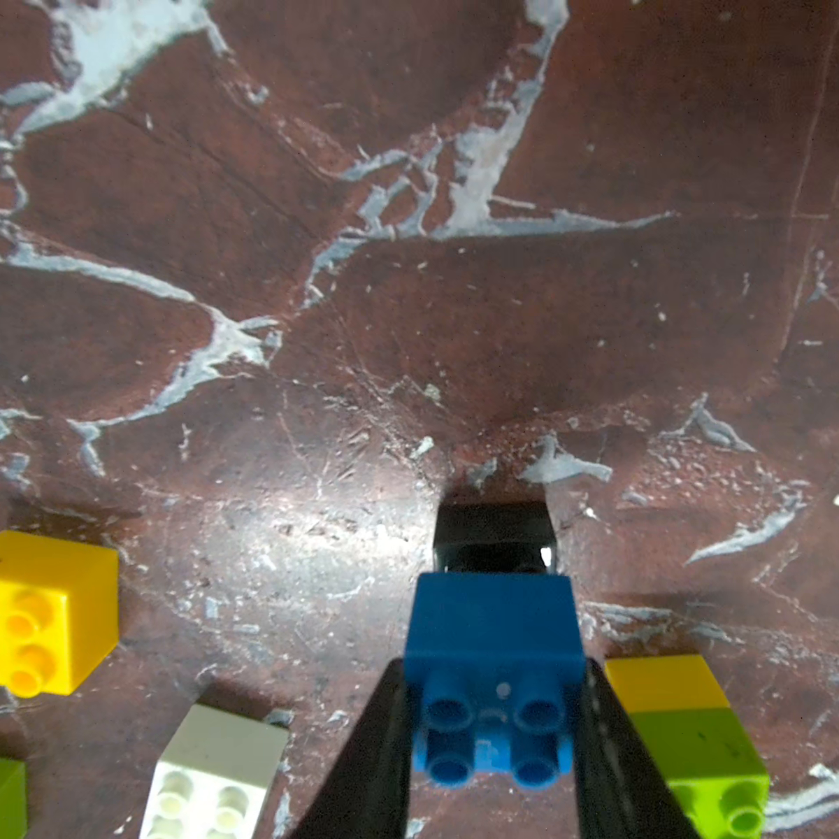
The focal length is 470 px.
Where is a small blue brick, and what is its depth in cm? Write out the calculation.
Position in the image: (493, 656)
Edge pixels: (406, 679), (581, 682)
Apparent size = sqrt((581 - 406)**2 + (682 - 679)**2) = 175 px
Real size ~ 3.1 cm
Depth = focal length * real size / apparent size = 470 * 3.1 / 175 = 8.3 cm
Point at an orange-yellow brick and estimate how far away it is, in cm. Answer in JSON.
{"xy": [22, 613], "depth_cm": 11.7}
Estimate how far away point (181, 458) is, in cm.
13.1
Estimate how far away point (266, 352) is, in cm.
12.4
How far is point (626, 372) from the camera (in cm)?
12.8
